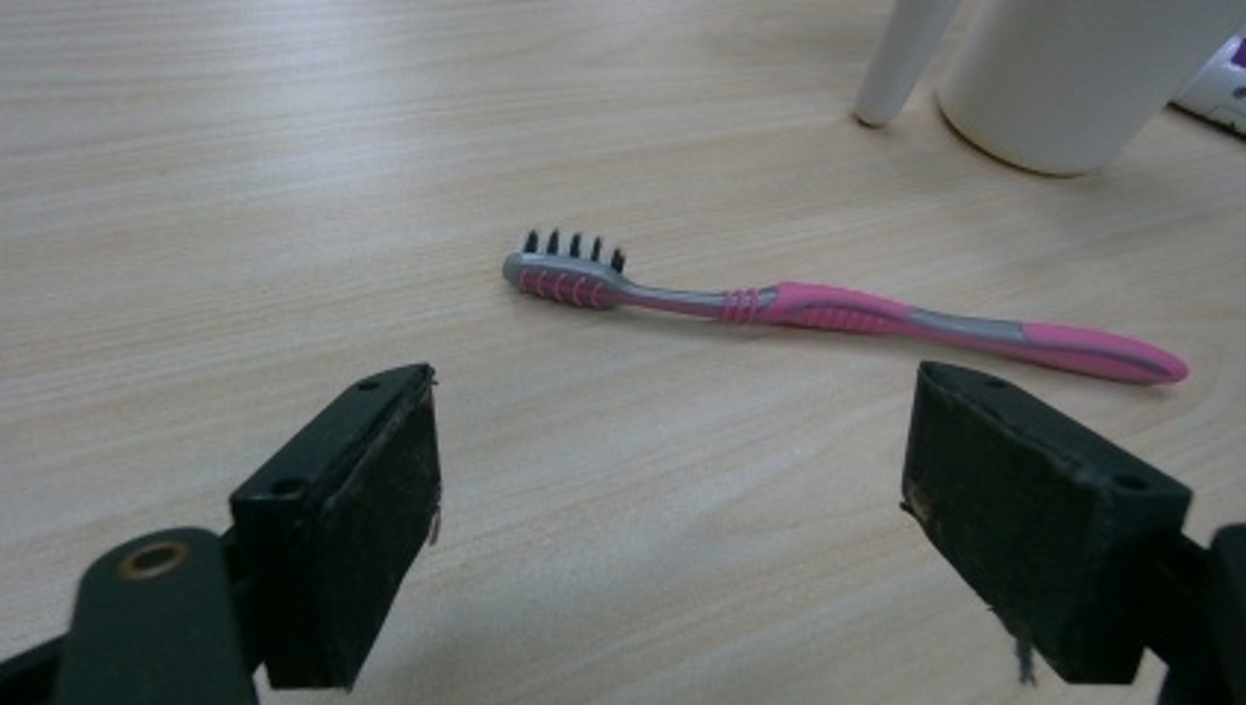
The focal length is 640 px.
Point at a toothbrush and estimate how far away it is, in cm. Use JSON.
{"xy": [574, 274], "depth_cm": 16.4}
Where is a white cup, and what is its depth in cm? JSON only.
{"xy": [1071, 66], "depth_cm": 20.7}
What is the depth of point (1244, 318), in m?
0.206
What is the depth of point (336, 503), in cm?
6.6
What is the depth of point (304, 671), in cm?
6.7
